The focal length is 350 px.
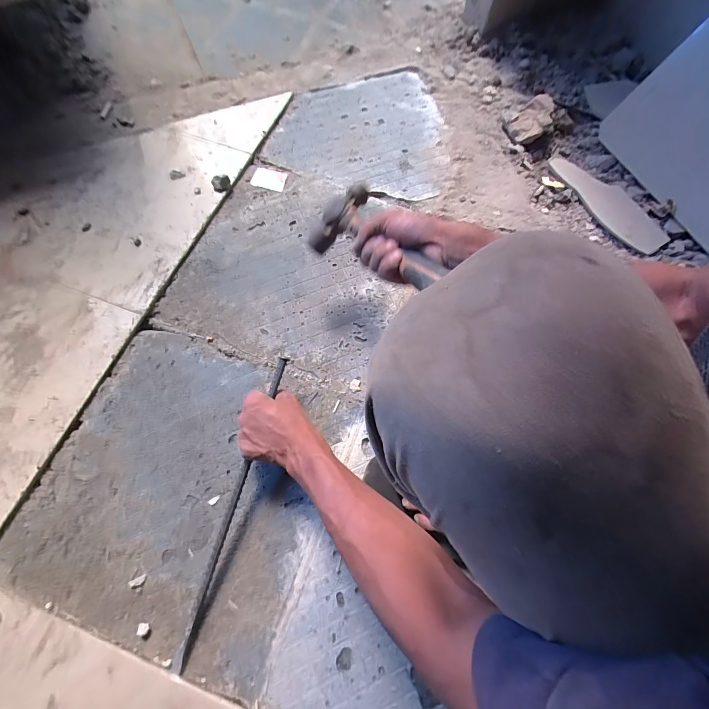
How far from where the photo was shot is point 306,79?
83.1 centimetres

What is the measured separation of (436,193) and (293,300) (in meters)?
0.365

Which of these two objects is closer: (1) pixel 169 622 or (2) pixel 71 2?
(1) pixel 169 622

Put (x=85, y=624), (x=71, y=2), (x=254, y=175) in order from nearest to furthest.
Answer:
(x=85, y=624) < (x=254, y=175) < (x=71, y=2)

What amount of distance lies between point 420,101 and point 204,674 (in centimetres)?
107.0

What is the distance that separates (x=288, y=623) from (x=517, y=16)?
1.248 m

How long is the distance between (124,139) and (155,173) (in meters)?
0.111

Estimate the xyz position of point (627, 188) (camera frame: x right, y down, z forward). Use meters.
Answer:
(0.568, -0.346, 0.723)

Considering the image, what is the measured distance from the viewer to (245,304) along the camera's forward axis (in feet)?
1.961

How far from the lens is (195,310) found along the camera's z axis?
1.934 ft

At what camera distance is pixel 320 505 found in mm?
362

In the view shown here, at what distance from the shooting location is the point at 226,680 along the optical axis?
416 mm

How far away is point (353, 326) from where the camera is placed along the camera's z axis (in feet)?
1.936

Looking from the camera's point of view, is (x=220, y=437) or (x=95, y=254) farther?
(x=95, y=254)

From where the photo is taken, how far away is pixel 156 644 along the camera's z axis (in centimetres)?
42.9

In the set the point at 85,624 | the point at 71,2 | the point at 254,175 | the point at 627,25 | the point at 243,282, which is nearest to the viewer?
the point at 85,624

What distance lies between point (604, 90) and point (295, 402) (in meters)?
0.971

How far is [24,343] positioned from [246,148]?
1.770 ft

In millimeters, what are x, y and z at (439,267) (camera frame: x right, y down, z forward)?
(90, -92, 368)

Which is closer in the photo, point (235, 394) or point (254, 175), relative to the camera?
point (235, 394)

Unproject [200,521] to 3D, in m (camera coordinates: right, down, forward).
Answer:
(-0.212, 0.229, 0.478)

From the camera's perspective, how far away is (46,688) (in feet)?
1.324

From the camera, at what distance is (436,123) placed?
749 mm
